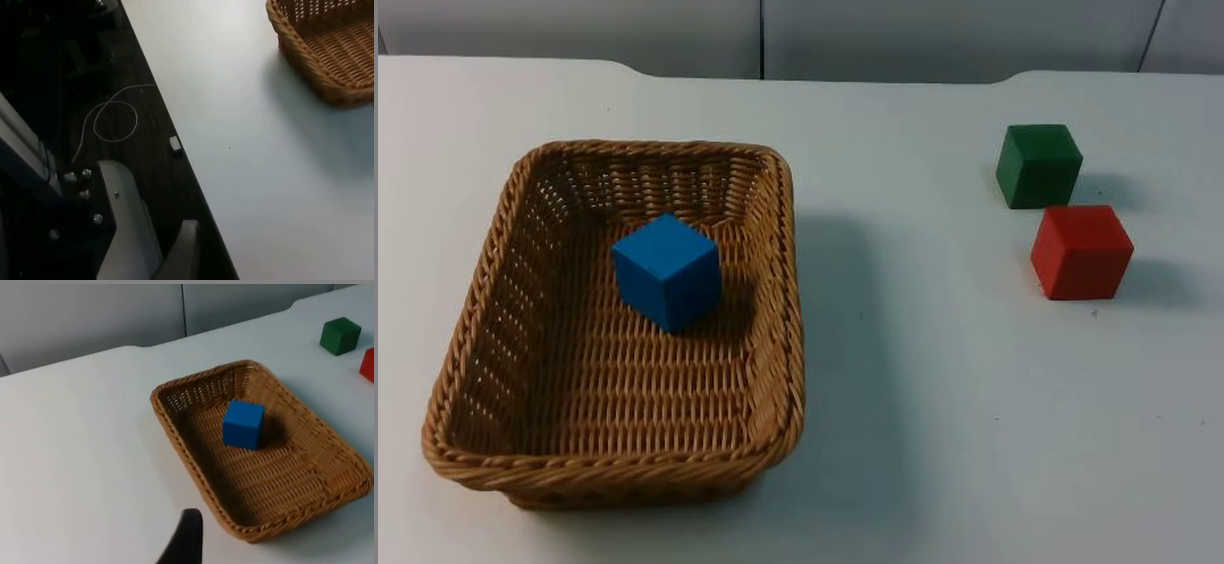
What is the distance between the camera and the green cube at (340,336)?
I'd estimate 68.2 cm.
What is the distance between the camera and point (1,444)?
I'd estimate 60.5 cm.
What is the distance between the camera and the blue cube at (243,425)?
I'd estimate 50.4 cm.
